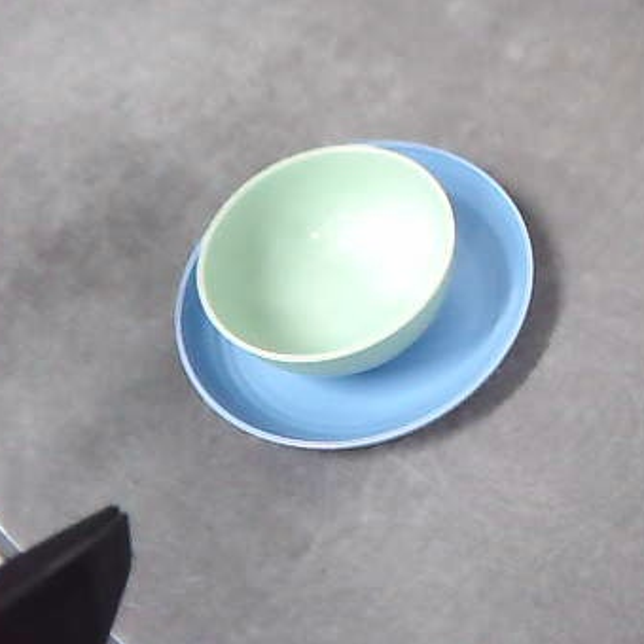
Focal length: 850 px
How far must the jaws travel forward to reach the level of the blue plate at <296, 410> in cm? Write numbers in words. Thirty centimetres.
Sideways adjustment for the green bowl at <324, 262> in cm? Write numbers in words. Seven centimetres to the left.
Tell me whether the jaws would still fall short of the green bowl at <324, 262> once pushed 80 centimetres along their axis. No.
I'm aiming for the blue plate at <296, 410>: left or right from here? Left.
